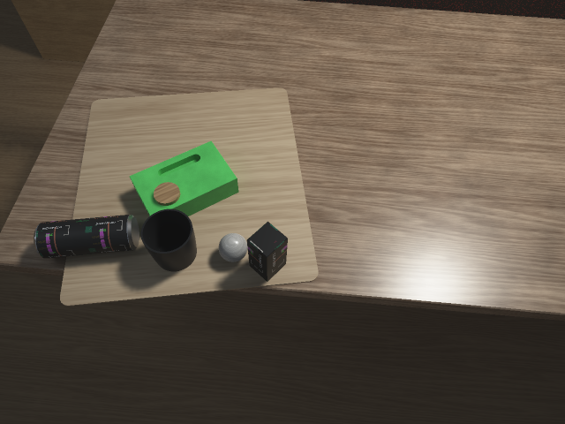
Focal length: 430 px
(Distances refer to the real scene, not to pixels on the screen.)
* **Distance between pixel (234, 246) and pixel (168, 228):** 11.0 cm
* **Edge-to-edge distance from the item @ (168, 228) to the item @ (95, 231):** 2.1 cm
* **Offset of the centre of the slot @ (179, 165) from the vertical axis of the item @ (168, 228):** 13.6 cm
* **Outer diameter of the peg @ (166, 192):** 3.9 cm
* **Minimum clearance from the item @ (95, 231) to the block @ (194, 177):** 2.0 cm
